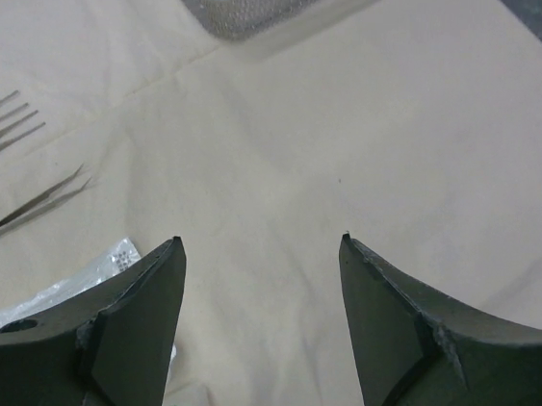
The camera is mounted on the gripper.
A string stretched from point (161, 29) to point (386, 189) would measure 24.0 cm.
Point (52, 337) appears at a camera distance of 6.3 cm.
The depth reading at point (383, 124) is 34.6 cm.
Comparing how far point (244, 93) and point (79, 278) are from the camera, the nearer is point (79, 278).
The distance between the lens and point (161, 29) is 36.6 cm.
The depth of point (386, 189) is 32.9 cm.
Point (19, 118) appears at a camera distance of 33.6 cm.
